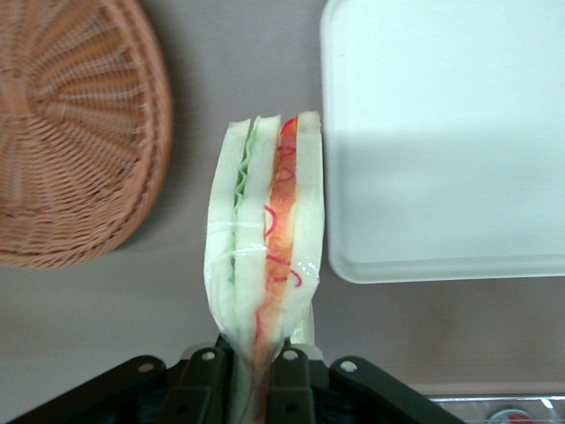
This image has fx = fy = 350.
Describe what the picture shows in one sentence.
A black gripper holds a plastic-wrapped sandwich above a grey surface, with a round wicker basket on the left and a white tray on the right.
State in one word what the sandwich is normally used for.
Eating
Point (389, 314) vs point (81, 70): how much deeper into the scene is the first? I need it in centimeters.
8.6
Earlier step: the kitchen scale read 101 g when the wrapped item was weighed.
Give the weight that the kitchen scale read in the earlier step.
101 g
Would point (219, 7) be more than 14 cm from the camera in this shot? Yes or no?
Yes
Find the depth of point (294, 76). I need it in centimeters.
29.7
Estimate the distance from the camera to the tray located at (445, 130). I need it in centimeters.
30.2
